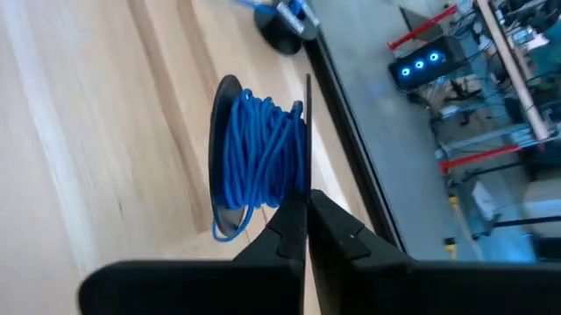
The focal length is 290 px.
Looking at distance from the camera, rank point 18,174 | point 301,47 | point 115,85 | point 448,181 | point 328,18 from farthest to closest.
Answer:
point 448,181 → point 328,18 → point 301,47 → point 115,85 → point 18,174

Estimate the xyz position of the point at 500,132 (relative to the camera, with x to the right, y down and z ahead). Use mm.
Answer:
(1961, -196, 2481)

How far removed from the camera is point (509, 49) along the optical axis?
220.8 centimetres

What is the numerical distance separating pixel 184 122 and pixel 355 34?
2407 millimetres

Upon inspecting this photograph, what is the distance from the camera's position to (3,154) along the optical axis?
0.14 meters

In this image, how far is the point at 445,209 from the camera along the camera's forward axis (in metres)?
2.50

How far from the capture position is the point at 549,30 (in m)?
2.23

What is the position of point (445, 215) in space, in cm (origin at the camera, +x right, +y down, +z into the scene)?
(146.2, 53.8, 246.4)

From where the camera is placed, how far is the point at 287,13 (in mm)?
278

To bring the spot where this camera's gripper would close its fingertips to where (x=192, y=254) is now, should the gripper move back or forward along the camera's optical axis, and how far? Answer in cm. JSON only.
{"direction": "forward", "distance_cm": 6.9}

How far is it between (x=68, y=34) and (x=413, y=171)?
2465 mm

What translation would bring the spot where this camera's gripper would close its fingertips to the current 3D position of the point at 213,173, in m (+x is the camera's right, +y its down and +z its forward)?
(-0.036, -0.011, 0.001)

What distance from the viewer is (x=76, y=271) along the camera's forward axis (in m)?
0.14

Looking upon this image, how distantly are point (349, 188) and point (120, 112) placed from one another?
0.23 metres

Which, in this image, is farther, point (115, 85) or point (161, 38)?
point (161, 38)

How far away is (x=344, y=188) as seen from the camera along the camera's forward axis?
0.30 meters

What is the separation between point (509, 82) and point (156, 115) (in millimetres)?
2985

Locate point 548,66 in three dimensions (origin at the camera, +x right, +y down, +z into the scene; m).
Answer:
(2.166, -0.714, 2.253)

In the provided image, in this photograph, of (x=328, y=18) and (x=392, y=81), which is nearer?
(x=328, y=18)

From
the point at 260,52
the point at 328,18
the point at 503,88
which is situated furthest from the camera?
the point at 503,88

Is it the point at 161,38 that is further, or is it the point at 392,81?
the point at 392,81

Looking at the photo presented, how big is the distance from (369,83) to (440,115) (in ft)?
3.76

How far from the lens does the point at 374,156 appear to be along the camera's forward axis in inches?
77.67

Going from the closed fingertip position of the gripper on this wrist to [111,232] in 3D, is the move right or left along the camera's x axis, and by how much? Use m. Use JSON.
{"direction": "left", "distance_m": 0.103}

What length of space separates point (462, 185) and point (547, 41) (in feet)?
4.44

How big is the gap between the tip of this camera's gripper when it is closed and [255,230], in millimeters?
116

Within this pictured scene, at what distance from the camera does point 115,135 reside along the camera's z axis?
172mm
